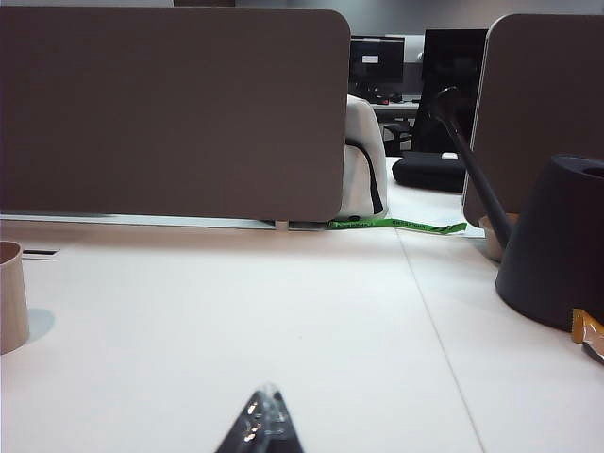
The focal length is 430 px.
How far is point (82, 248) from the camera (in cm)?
64.6
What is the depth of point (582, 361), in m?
0.41
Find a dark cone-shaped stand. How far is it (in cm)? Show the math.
Pixel: (557, 245)
Edges: (549, 160), (549, 326)
Span in pixels = 326 − 160 = 166 px
Real span ≈ 18.1 cm
Distance = focal length × real span ÷ span in pixels = 430 × 18.1 ÷ 166 = 46.9 cm
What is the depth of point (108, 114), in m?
0.67
